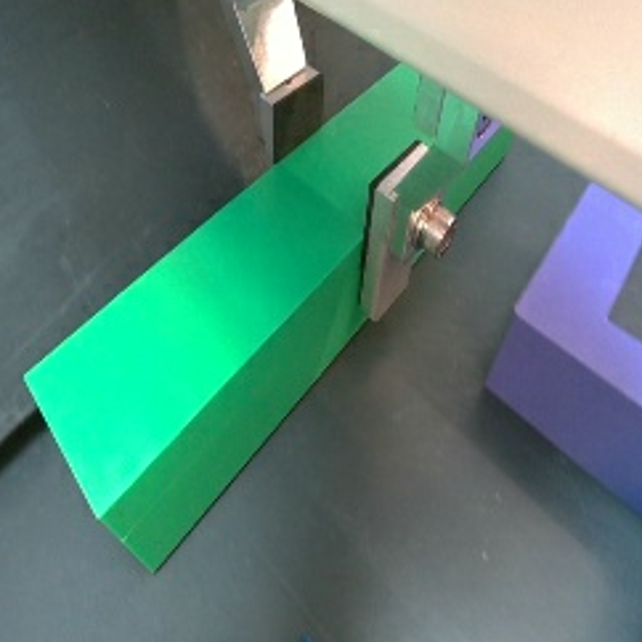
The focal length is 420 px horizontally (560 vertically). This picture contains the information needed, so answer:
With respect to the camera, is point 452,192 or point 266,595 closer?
point 266,595

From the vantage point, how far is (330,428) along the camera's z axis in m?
0.135

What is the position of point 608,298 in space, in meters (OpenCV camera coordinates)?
(0.083, -0.005, 0.122)

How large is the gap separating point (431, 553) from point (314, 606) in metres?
0.034

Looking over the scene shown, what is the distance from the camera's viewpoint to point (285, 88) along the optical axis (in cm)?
14.7

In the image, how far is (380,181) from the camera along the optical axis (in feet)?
0.417

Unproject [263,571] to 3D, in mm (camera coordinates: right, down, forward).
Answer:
(-16, 52, 114)

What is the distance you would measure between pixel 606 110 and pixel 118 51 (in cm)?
14.8

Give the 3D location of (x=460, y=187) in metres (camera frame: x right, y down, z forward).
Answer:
(0.058, -0.042, 0.174)

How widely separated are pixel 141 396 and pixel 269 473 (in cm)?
4.2

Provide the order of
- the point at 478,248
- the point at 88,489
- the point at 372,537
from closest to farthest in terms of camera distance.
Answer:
the point at 88,489 < the point at 372,537 < the point at 478,248

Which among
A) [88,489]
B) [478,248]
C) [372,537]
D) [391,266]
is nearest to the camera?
[88,489]

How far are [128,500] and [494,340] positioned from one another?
125 millimetres

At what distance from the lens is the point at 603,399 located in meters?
0.112

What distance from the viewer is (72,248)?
0.133 metres

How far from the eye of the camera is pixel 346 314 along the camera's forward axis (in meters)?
0.156

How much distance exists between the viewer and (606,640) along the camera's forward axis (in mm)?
107

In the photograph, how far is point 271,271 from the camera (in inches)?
5.16

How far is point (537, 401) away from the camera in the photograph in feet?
0.422

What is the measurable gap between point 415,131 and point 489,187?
4.7 centimetres

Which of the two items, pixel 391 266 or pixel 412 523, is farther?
pixel 391 266

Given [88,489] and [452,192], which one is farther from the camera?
[452,192]

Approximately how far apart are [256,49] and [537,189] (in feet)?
0.438
